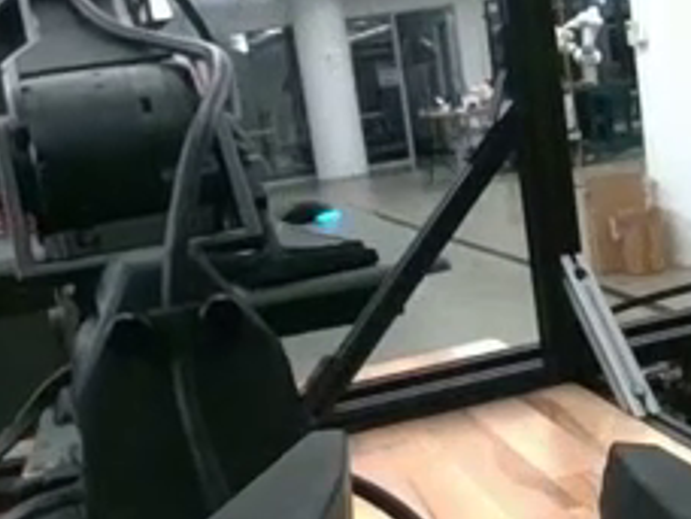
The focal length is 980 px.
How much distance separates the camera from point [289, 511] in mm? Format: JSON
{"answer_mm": 84}
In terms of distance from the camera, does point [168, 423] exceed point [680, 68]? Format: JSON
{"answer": false}
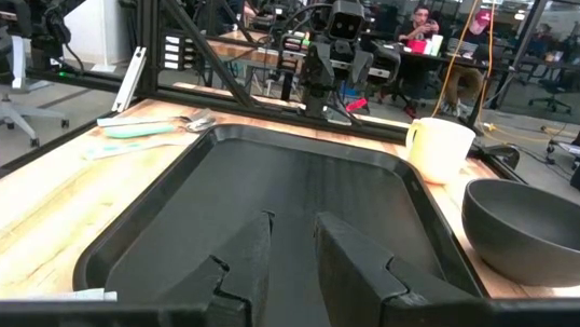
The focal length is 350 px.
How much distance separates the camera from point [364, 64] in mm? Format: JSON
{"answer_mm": 549}
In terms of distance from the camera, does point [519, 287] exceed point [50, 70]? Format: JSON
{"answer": false}
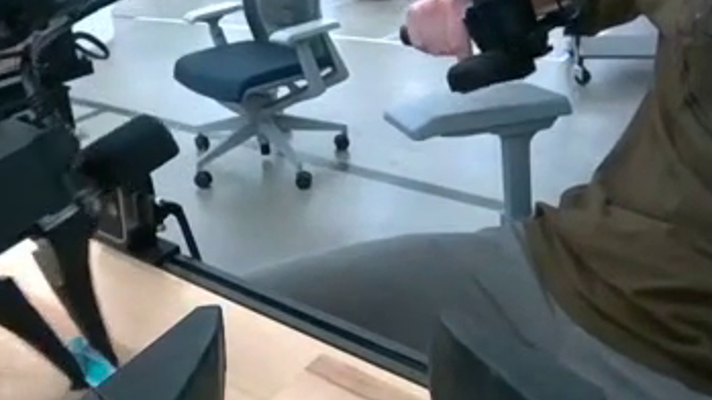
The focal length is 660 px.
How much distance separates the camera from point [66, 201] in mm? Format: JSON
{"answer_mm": 280}
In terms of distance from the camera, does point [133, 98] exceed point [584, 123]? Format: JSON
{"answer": true}
